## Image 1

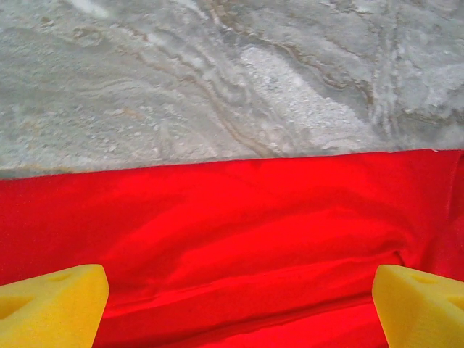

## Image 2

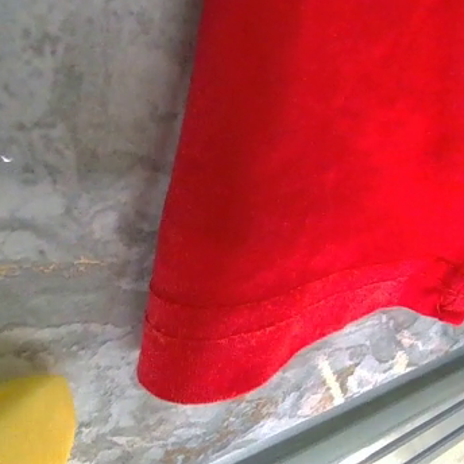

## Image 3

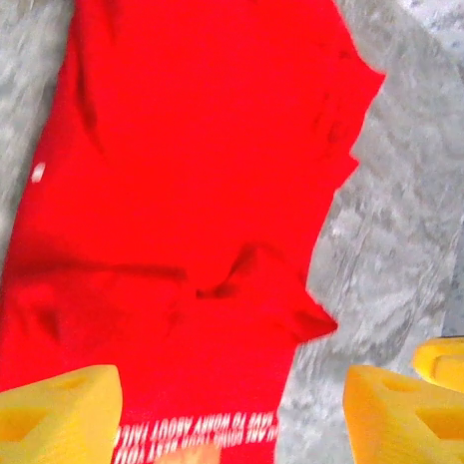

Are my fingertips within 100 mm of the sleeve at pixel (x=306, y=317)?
no
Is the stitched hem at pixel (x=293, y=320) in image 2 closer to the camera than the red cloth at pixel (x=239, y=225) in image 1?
yes
